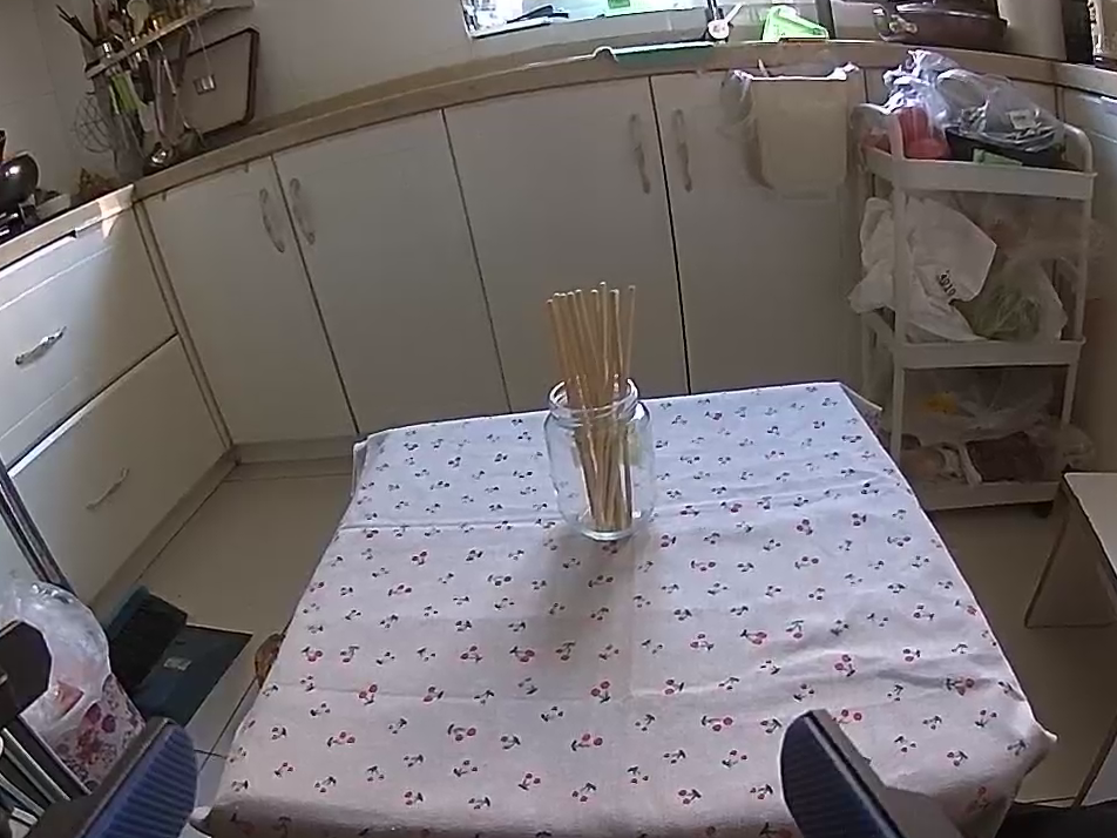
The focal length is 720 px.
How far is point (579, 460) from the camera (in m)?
0.55
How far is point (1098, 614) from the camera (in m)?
0.80
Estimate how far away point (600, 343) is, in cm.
53.6
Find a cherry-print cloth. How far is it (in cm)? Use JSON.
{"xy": [500, 710], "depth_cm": 45.4}
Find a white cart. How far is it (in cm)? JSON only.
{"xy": [892, 350], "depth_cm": 96.4}
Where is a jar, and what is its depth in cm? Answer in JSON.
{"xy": [598, 451], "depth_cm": 54.2}
